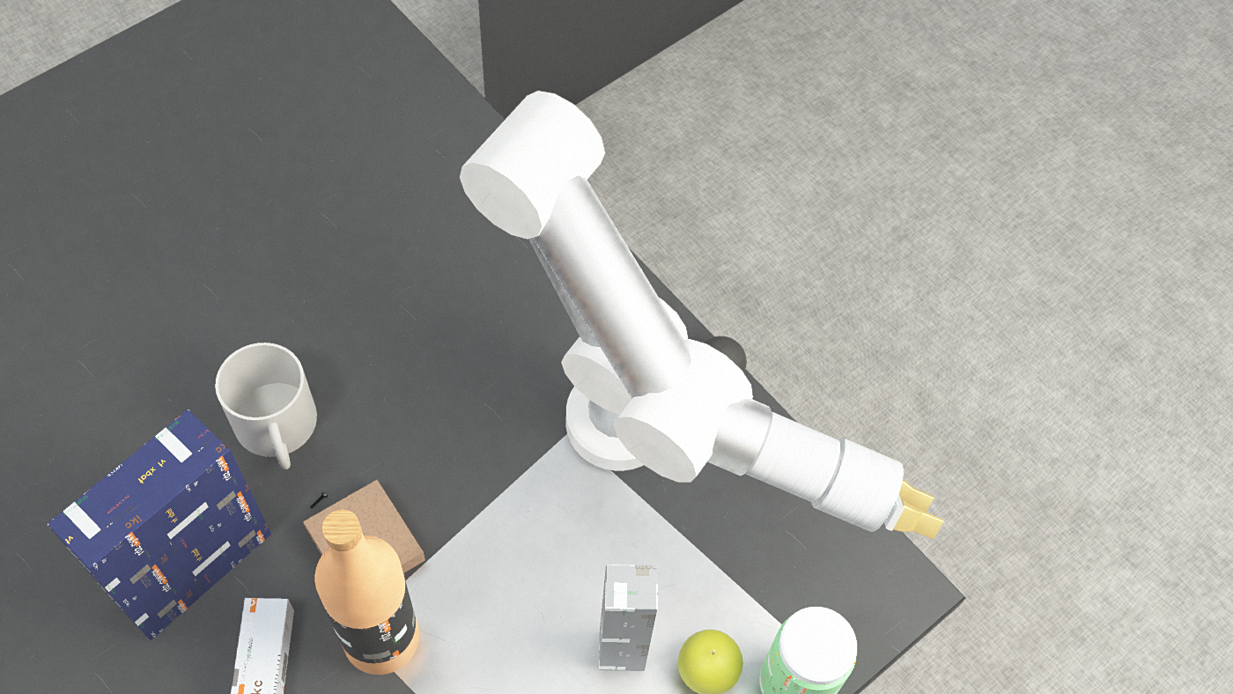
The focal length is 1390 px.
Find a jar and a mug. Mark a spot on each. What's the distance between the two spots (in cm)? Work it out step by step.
Jar: pixel (809, 654), depth ≈ 126.1 cm
Mug: pixel (263, 394), depth ≈ 151.4 cm
Gap across the image ≈ 60.4 cm
Depth gap = 151.4 - 126.1 = 25.3 cm
Total distance = √(gap across the image² + depth gap²) = √(60.4² + 25.3²) = 65.5 cm
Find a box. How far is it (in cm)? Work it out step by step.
Location: (165, 524)
Edges: (97, 583), (236, 463)
Apparent size = √((236 - 97)² + (583 - 463)²) = 184 px
True size ≈ 15.7 cm
Distance from the camera = focal length × true size / apparent size = 1390 × 15.7 / 184 = 118.6 cm
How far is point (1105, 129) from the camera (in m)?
2.609
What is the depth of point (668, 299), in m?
1.597
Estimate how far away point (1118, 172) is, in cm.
256.2
